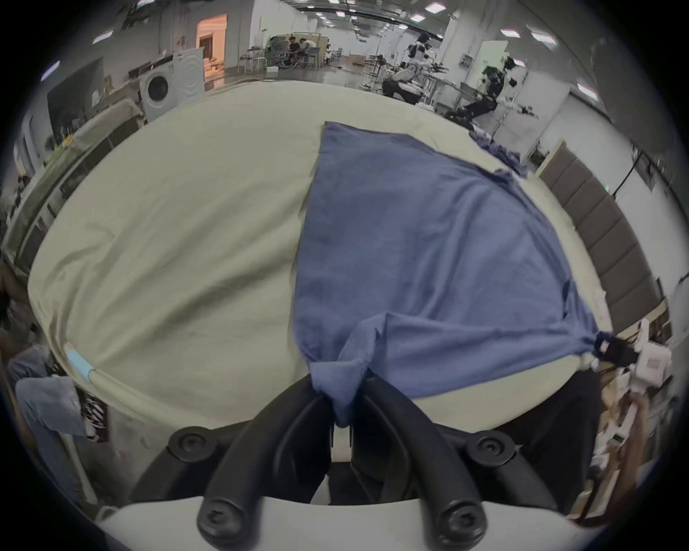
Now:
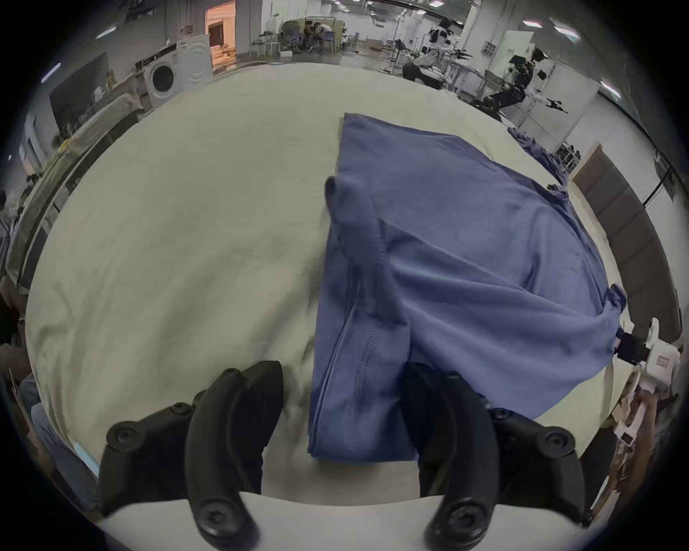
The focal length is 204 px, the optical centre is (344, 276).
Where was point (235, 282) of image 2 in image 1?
[271, 189]
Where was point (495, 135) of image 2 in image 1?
[453, 136]
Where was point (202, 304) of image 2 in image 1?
[250, 197]
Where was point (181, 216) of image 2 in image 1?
[229, 161]
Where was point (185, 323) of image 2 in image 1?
[237, 205]
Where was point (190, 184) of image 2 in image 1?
[231, 146]
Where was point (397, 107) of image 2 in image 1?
[370, 116]
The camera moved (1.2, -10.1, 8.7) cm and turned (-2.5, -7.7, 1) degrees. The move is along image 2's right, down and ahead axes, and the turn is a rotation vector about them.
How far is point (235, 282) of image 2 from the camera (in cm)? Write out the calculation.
Match in image 1: (271, 189)
Lens distortion: too large to triangulate
Estimated depth ≈ 10.8 cm
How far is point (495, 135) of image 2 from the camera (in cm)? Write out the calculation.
Match in image 1: (453, 136)
Lens distortion: too large to triangulate
Estimated depth ≈ 36.6 cm
